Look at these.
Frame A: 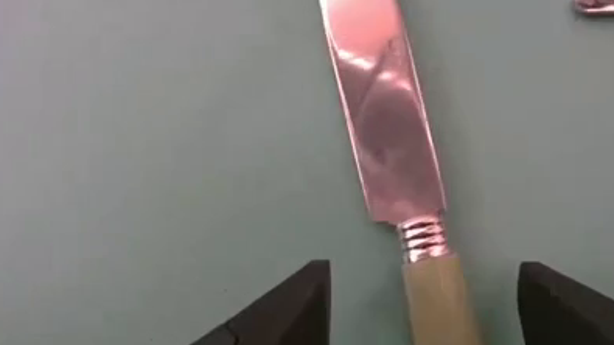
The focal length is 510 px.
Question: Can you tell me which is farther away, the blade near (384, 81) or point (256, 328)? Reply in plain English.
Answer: As for the blade near (384, 81) and point (256, 328), the farther away is the blade near (384, 81).

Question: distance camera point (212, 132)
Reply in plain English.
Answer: The range from the camera to point (212, 132) is 0.123 m.

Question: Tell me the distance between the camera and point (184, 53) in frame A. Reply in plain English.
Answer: From the lens, point (184, 53) in frame A is about 0.129 m away.

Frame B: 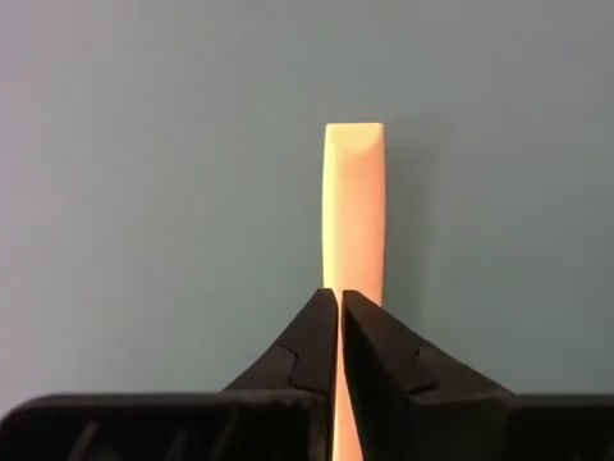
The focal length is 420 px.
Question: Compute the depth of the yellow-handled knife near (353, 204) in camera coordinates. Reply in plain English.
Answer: The depth of the yellow-handled knife near (353, 204) is 0.126 m.

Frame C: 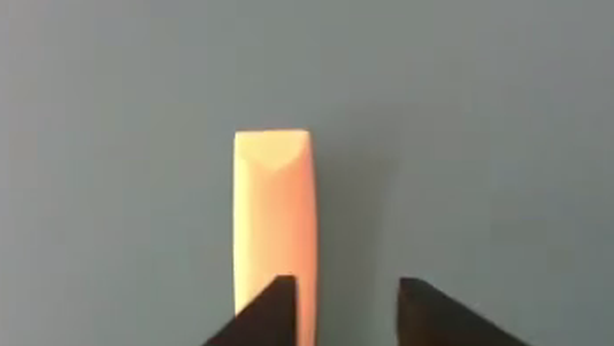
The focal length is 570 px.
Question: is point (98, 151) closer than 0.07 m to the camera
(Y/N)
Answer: N

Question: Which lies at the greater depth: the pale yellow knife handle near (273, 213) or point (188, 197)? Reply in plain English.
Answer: Between the pale yellow knife handle near (273, 213) and point (188, 197), the one lying at greater depth is point (188, 197).

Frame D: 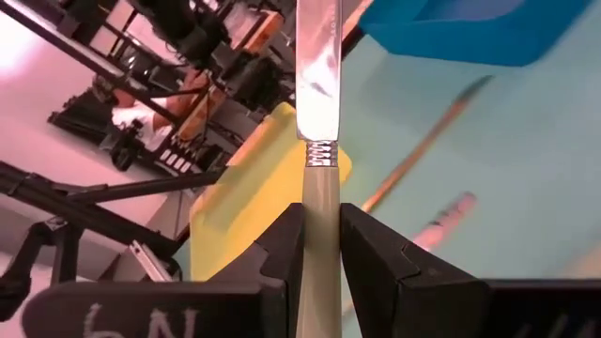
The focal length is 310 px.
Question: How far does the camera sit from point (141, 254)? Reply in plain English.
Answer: Point (141, 254) appears at a camera distance of 0.569 m.

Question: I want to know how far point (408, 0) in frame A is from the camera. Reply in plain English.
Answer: The camera sees point (408, 0) in frame A at a depth of 0.122 m.

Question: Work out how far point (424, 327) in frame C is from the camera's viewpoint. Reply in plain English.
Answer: The distance between the lens and point (424, 327) in frame C is 0.087 m.

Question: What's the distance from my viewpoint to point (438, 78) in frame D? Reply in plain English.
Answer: The scene depth at point (438, 78) in frame D is 0.356 m.

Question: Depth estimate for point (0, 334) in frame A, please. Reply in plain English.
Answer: Point (0, 334) in frame A is at a depth of 0.122 m.

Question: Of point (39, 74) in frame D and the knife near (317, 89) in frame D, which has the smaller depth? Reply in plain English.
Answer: Of point (39, 74) in frame D and the knife near (317, 89) in frame D, the camera is closer to the knife near (317, 89) in frame D.

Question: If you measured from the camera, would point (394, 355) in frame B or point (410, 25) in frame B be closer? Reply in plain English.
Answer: Measured from the camera, the closer of point (394, 355) in frame B and point (410, 25) in frame B is point (394, 355) in frame B.

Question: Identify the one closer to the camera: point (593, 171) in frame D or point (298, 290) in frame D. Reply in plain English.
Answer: Between point (593, 171) in frame D and point (298, 290) in frame D, the lens is nearest to point (298, 290) in frame D.

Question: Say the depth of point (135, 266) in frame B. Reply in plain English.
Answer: Seen from the camera, point (135, 266) in frame B lies at a depth of 0.147 m.

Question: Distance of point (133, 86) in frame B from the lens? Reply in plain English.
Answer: The camera's distance to point (133, 86) in frame B comes out to 0.158 m.

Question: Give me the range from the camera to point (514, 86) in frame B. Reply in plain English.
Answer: Looking through the camera, point (514, 86) in frame B is about 0.141 m away.

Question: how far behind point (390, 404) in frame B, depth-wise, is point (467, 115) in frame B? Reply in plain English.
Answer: Point (467, 115) in frame B is farther from the camera than point (390, 404) in frame B by 0.076 m.

